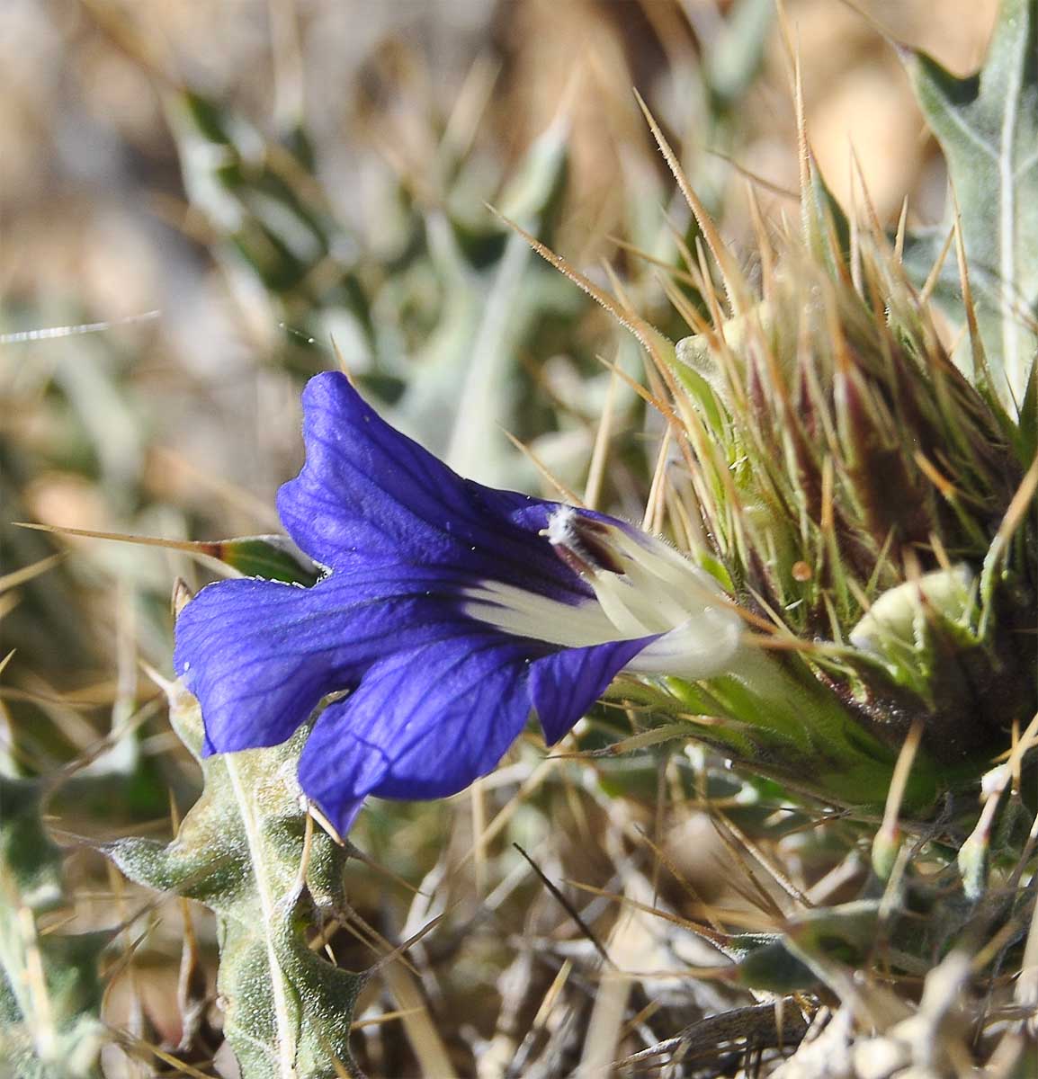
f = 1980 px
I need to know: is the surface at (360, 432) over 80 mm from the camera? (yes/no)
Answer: yes
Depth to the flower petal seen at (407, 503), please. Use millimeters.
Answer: 100
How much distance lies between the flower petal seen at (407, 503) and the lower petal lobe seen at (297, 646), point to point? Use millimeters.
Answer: 10
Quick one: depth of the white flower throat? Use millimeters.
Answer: 99
